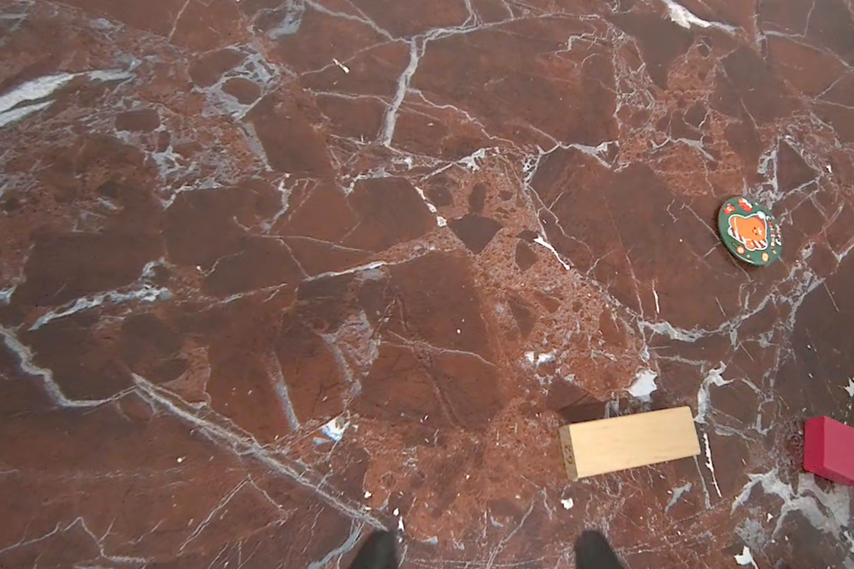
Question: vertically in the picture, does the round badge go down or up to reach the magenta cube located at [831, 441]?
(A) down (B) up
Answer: A

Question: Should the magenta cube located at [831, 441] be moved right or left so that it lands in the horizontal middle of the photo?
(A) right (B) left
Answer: B

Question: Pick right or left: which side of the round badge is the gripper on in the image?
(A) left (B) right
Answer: A

